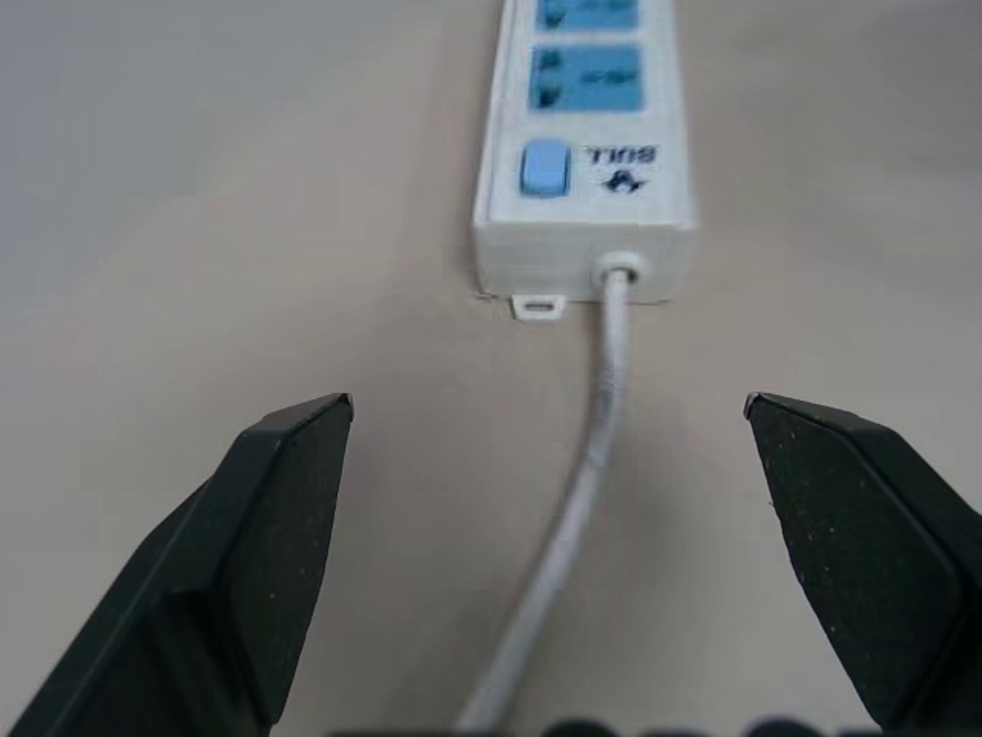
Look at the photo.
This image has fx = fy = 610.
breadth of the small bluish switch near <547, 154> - 0.012 m
